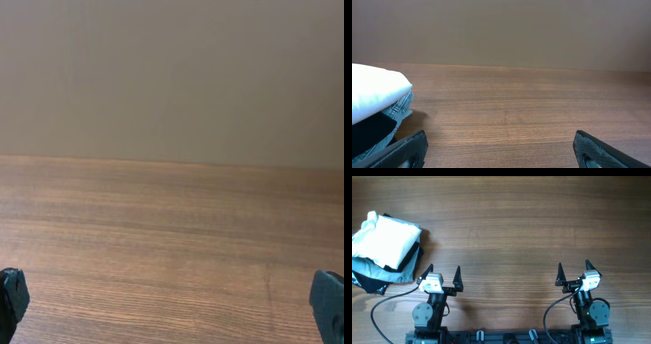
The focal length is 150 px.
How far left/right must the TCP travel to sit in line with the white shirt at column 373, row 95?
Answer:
About 173 mm to the left.
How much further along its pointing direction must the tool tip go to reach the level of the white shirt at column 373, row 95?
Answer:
About 104 mm, forward only.
